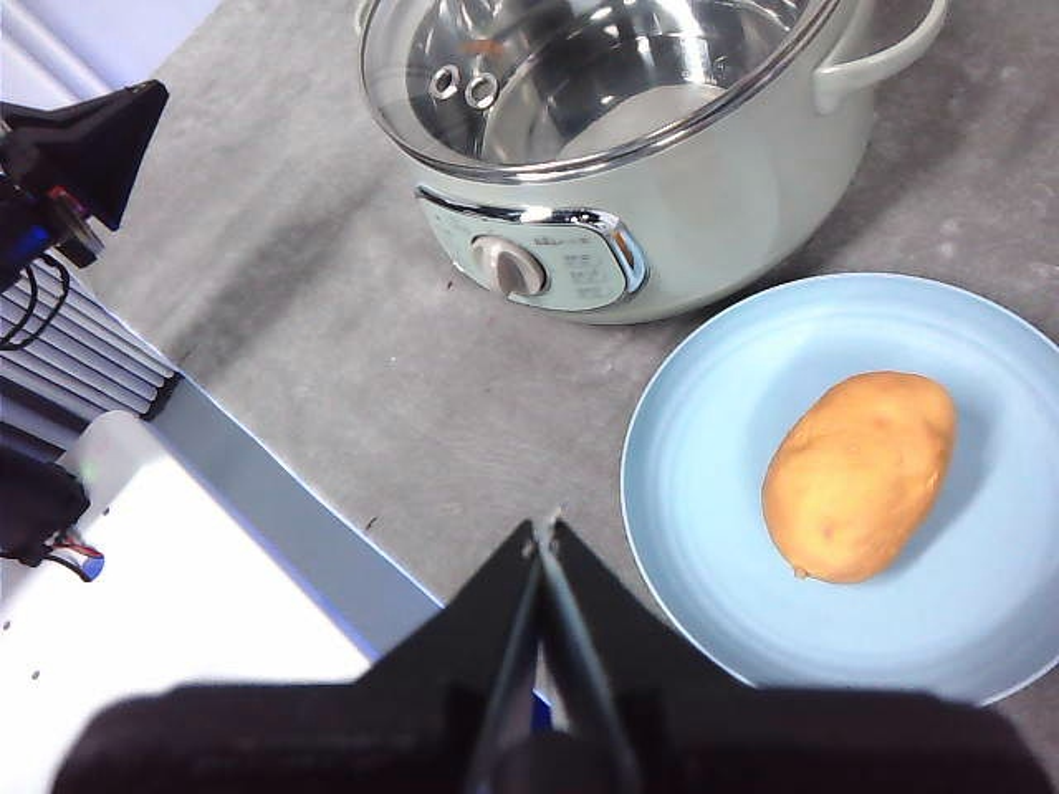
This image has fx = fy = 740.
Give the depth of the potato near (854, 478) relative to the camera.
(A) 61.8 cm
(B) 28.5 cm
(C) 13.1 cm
(B)
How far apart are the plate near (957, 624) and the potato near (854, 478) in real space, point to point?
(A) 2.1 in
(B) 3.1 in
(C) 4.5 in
(B)
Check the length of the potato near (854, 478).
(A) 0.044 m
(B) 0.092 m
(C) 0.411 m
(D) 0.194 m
(B)
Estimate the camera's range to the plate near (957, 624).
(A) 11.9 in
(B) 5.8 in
(A)
